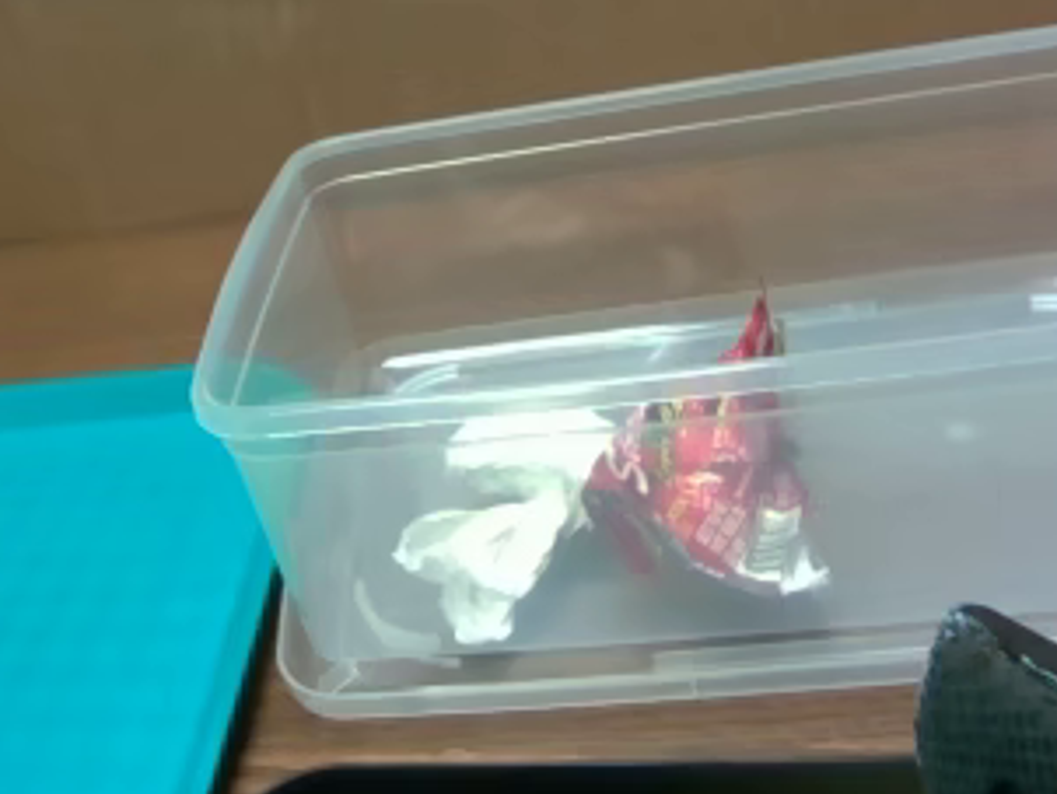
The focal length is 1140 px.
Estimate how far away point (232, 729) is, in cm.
32.0
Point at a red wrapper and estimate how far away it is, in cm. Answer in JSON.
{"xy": [698, 494], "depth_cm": 28.1}
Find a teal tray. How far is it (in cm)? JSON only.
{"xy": [12, 533], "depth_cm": 42.9}
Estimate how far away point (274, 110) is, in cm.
62.9
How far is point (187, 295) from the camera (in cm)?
58.7
